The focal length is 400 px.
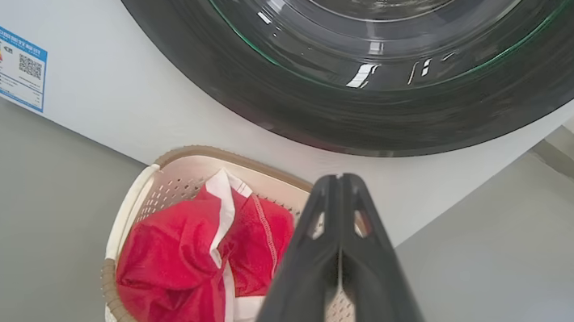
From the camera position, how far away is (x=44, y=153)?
1.916ft

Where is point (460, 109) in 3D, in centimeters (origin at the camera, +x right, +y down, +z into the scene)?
(17.6, -5.2, 37.8)

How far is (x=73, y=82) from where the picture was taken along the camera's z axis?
20.59 inches

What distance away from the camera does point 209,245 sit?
420 mm

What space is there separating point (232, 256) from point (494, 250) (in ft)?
2.35

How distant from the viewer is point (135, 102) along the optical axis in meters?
0.52

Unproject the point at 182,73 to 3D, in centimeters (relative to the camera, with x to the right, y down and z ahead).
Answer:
(-11.9, -10.1, 47.4)

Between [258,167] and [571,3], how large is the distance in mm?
392

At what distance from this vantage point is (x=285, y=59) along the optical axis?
396 mm

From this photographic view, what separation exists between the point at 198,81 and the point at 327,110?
5.60 inches

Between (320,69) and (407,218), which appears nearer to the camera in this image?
(320,69)

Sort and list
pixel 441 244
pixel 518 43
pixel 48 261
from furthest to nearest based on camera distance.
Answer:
pixel 441 244, pixel 48 261, pixel 518 43

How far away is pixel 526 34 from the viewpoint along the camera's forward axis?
326 millimetres

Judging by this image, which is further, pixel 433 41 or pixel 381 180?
pixel 381 180

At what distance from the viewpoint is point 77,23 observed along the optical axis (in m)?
0.46

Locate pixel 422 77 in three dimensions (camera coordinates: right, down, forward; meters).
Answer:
(0.139, -0.084, 0.384)

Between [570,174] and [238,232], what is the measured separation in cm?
149.8

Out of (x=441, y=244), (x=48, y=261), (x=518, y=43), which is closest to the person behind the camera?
(x=518, y=43)

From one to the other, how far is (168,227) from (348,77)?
24.4 cm

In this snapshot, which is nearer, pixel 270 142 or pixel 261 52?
pixel 261 52

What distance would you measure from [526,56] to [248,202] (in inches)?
14.53

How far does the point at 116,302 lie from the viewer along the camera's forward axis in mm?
357

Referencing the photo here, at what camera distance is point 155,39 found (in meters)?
0.41
